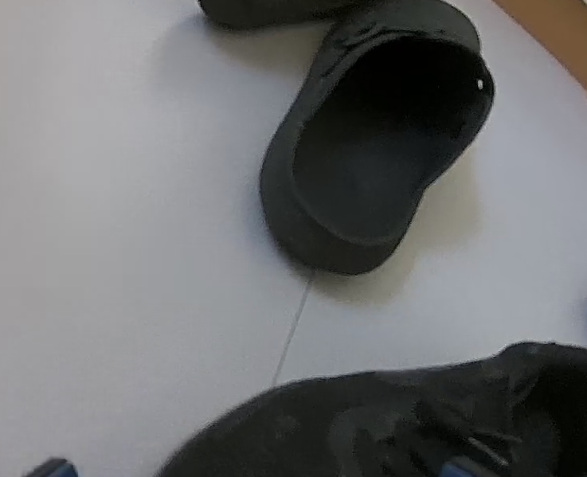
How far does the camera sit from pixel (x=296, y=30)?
44.2 centimeters
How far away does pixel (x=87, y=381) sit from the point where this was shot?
25.7 centimeters
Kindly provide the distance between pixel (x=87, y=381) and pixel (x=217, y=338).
7.3 centimeters
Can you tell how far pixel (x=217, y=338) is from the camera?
30.2 centimeters
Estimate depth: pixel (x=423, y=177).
36.5 centimeters
